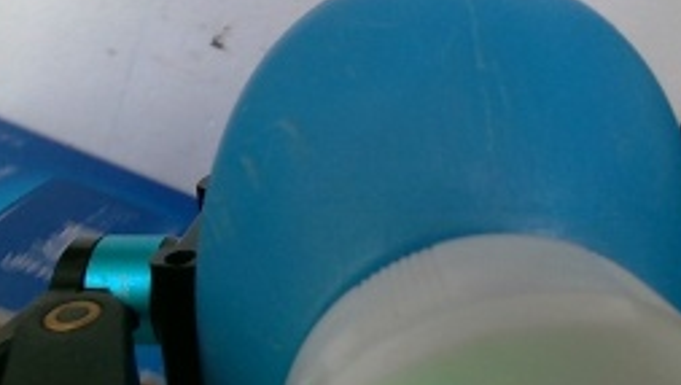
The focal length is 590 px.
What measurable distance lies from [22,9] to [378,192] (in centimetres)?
30.8

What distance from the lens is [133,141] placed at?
33.5cm

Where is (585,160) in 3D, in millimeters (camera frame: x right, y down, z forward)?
(36, -5, 84)

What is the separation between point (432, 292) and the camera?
0.227 feet

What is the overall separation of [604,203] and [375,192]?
33mm

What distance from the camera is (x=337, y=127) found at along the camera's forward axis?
0.285 ft

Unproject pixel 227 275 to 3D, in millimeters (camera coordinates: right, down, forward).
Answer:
(-17, 13, 90)

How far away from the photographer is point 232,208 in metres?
0.091

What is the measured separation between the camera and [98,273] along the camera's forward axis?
0.339 ft

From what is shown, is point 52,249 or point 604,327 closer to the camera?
point 604,327

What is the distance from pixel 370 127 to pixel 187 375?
0.055 meters

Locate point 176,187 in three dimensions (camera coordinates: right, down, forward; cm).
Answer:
(-9.4, -0.3, 34.1)

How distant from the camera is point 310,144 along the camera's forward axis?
8.7cm

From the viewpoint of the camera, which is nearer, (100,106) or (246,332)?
(246,332)

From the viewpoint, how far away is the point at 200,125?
1.087 feet

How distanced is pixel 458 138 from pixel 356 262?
23 mm

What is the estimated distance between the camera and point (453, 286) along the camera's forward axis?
0.069 meters

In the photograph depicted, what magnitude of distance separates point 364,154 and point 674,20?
29.9cm

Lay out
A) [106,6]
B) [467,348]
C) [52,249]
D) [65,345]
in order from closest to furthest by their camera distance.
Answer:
[467,348] → [65,345] → [52,249] → [106,6]

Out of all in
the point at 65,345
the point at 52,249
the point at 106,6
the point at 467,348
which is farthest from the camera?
the point at 106,6

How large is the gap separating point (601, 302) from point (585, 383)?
0.012m

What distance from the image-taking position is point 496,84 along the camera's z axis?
8.7cm
